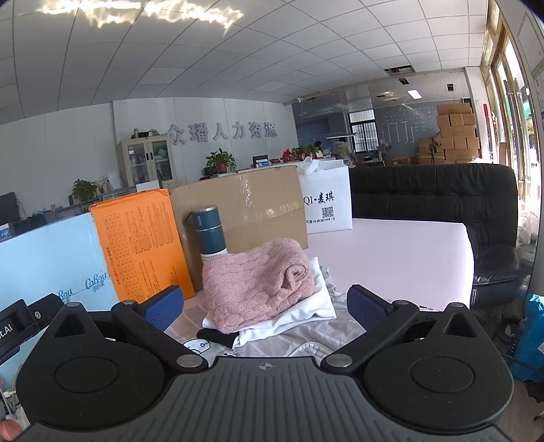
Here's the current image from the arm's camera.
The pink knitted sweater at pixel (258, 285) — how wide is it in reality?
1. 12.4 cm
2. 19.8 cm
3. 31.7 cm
2.
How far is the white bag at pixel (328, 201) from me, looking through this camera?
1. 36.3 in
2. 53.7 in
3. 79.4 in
1.
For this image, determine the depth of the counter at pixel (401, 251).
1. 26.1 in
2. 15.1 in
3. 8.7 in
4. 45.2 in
1.
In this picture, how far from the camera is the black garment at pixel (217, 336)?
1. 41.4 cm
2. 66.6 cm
1.
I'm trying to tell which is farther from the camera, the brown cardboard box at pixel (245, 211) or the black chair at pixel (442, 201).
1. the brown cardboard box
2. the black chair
2.
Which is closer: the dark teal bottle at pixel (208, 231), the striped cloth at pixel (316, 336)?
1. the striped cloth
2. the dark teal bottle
1.
